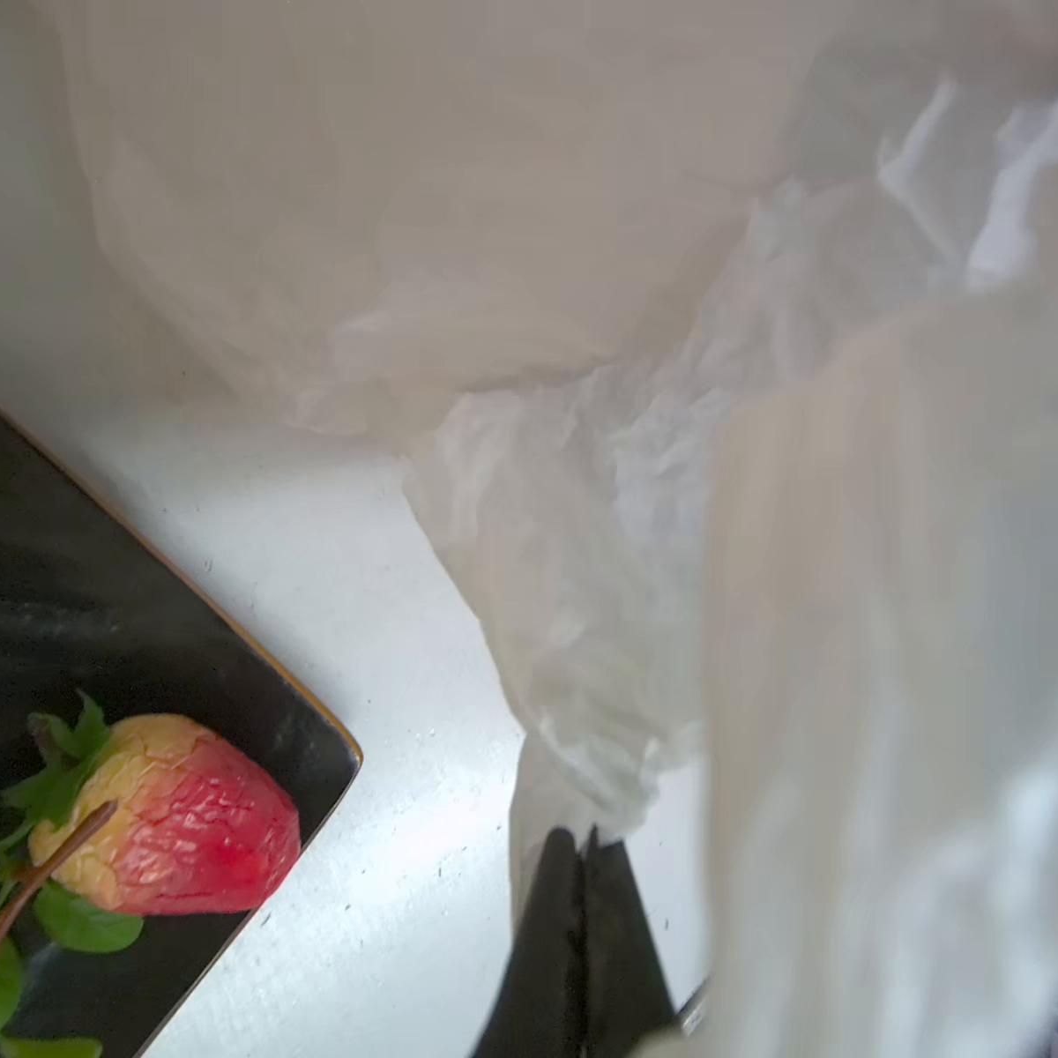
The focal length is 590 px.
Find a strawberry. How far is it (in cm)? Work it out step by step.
Position in the image: (197, 846)
Opposite edges: (92, 773), (261, 901)
Span in the image = sqrt((261 - 92)^2 + (901 - 773)^2) = 212 px
True span: about 6.8 cm
Distance from the camera = focal length * true span / span in the image = 590 * 6.8 / 212 = 18.9 cm
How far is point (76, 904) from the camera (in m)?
0.185
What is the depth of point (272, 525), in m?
0.241
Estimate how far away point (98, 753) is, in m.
0.170
